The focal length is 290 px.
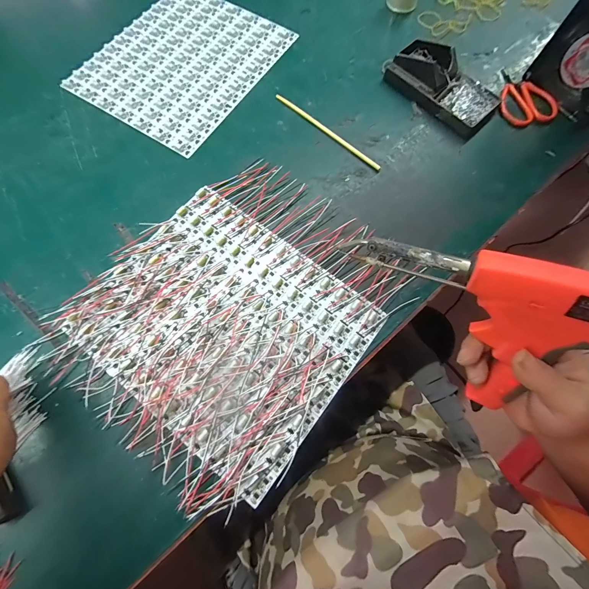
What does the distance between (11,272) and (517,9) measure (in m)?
0.881

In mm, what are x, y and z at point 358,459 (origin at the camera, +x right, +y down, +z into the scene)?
(76, 197, 346)

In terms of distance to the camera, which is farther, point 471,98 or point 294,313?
point 471,98

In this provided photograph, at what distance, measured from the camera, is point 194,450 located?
0.296 m

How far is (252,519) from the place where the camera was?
0.404 meters

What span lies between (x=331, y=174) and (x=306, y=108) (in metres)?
0.123

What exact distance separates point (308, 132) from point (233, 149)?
0.109m

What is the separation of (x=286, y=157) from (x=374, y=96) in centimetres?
17.8

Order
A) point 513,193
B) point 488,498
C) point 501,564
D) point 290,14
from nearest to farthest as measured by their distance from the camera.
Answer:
point 501,564
point 488,498
point 513,193
point 290,14

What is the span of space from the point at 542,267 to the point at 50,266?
0.496 m

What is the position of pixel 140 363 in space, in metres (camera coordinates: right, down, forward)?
(-0.169, 0.076, 0.319)

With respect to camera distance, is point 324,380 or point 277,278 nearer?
point 324,380

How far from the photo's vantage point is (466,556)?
0.729 feet

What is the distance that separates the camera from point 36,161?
15.88 inches

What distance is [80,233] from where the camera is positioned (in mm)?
373

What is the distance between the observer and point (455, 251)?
1.194 ft

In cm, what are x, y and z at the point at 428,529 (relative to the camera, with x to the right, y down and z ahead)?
(11.7, 20.5, 25.3)

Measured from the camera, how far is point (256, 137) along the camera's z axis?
420 mm

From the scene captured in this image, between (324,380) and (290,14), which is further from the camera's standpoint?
(290,14)

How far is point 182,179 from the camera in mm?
396

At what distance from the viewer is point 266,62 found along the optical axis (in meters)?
0.461

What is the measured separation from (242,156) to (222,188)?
0.206 feet

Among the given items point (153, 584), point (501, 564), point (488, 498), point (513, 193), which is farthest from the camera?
point (153, 584)
